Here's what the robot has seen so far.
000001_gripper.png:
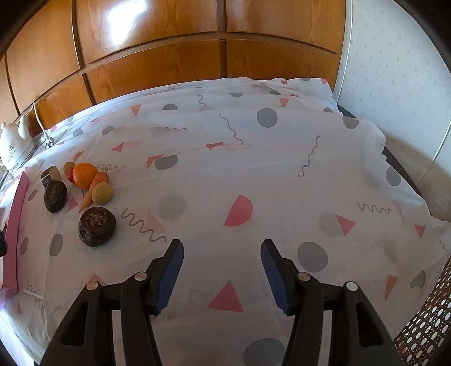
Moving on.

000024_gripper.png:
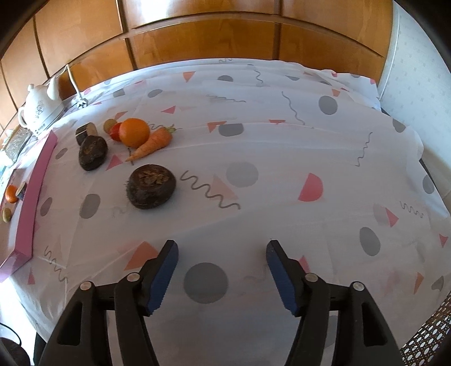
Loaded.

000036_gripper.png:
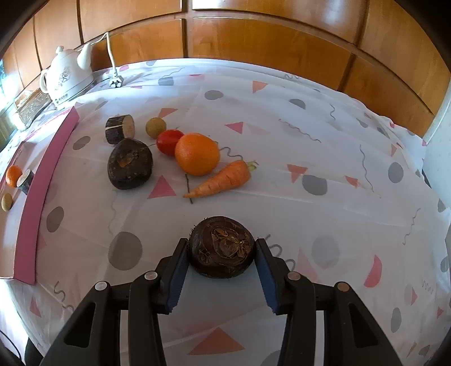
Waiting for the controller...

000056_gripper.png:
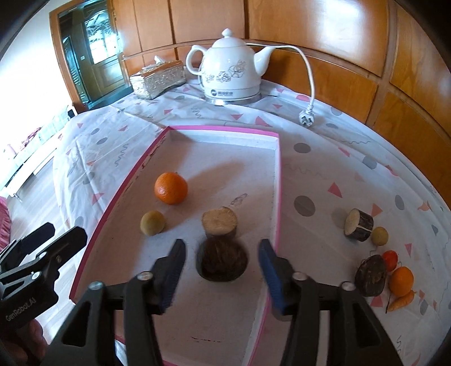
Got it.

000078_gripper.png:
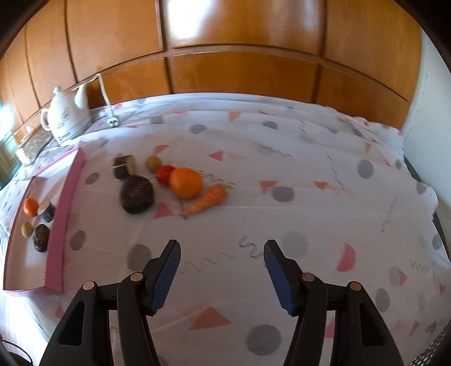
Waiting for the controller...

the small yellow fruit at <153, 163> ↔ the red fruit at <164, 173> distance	0.04 m
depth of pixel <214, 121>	0.32 m
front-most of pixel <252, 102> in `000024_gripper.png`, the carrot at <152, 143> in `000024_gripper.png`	the carrot at <152, 143> in `000024_gripper.png`
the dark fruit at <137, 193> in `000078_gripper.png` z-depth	0.19 m
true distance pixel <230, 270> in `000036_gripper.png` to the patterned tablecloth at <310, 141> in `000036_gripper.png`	0.20 m
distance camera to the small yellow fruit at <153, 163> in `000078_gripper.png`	0.24 m
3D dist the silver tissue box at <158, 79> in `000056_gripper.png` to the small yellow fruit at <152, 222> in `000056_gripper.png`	0.51 m
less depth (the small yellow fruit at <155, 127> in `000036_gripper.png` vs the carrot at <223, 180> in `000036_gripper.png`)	the carrot
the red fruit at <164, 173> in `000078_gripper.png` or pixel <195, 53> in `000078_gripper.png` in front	the red fruit at <164, 173> in `000078_gripper.png`
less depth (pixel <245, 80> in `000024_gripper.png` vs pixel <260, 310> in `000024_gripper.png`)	pixel <260, 310> in `000024_gripper.png`
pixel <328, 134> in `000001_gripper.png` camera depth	0.21 m
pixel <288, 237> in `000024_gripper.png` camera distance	0.13 m
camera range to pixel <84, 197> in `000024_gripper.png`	0.16 m
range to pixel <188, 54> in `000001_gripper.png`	0.32 m
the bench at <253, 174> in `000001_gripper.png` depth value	0.20 m
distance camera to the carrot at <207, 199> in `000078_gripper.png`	0.20 m
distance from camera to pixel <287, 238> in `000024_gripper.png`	0.13 m
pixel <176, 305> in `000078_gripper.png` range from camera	0.13 m
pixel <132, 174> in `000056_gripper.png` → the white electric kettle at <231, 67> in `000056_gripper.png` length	0.30 m
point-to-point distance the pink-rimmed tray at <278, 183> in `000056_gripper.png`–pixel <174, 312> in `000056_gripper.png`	0.17 m
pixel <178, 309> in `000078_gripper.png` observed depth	0.13 m
